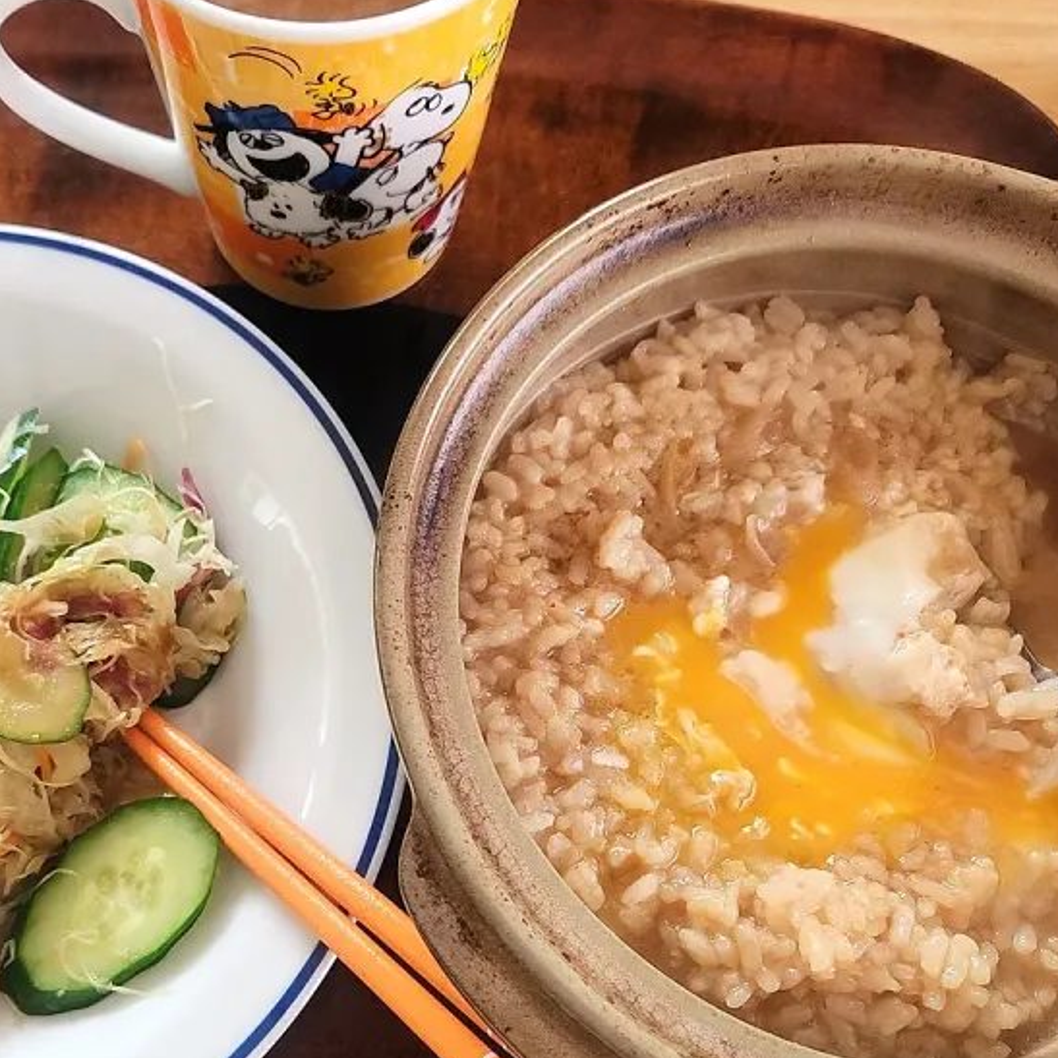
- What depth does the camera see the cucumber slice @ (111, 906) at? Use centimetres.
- 36.4 centimetres
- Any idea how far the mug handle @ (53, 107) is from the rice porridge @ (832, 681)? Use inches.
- 8.2 inches
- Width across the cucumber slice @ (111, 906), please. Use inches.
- 1.2 inches
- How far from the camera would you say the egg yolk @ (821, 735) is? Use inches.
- 13.7 inches
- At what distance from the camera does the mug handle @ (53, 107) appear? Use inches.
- 15.7 inches
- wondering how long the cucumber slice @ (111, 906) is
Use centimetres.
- 5.4 centimetres
